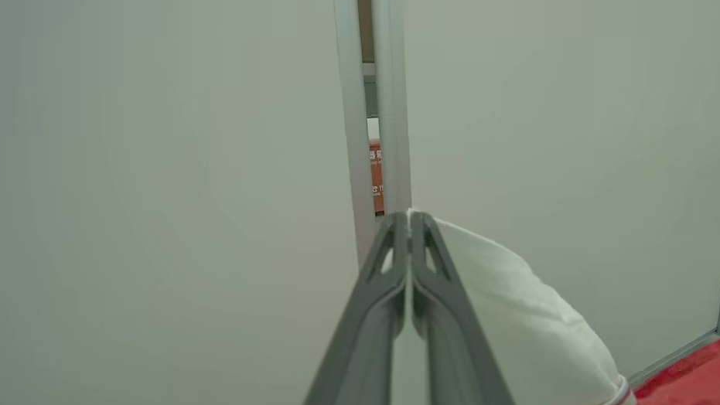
Prompt: The small orange sign at column 374, row 171 closer than the pale partition wall at column 134, row 171? Answer yes or no.
Response: No.

Prompt: Distance of the spot at pixel column 263, row 28 from the lens, in cm?
Response: Approx. 43.2 centimetres.

Prompt: The spot at pixel column 18, row 327: more than 25 centimetres from the lens or not? Answer yes or no.
Response: Yes.

Prompt: I'm trying to figure out if the spot at pixel column 559, row 91 or the spot at pixel column 139, row 42 is closer to the camera. Which?
Response: The spot at pixel column 139, row 42.

Prompt: farther from camera: the spot at pixel column 540, row 39 or the spot at pixel column 105, row 403?
Response: The spot at pixel column 540, row 39.

